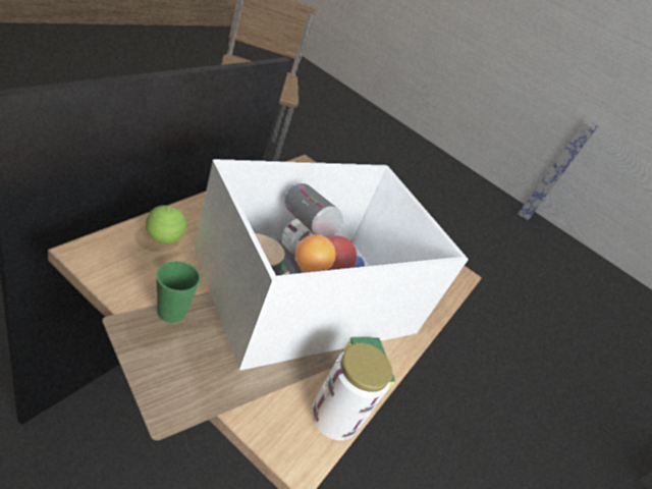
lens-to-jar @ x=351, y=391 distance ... 0.698 meters
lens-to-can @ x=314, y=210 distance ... 0.874 meters
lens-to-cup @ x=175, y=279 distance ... 0.850 meters
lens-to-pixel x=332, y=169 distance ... 1.003 meters
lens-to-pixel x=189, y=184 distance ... 1.348 meters
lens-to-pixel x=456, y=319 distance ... 2.409 meters
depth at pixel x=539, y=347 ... 2.454 meters
